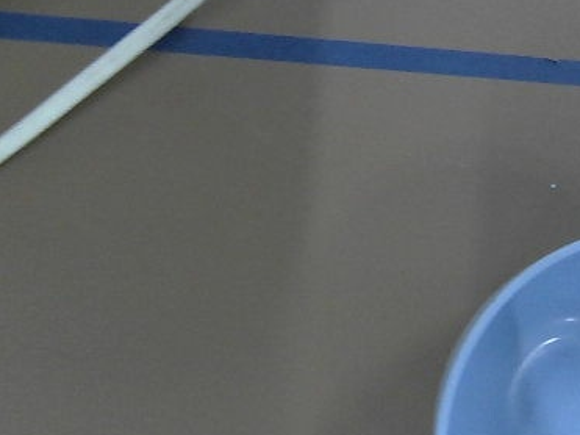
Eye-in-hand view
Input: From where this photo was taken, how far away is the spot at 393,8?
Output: It's 25.7 cm away.
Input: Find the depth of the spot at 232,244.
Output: 25.2 cm, roughly.
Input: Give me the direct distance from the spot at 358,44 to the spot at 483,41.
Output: They're about 4.6 cm apart.
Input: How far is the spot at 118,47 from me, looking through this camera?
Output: The depth is 25.0 cm.
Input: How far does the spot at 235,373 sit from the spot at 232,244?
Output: Looks like 4.4 cm.
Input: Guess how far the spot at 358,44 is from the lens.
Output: About 25.6 cm from the camera.
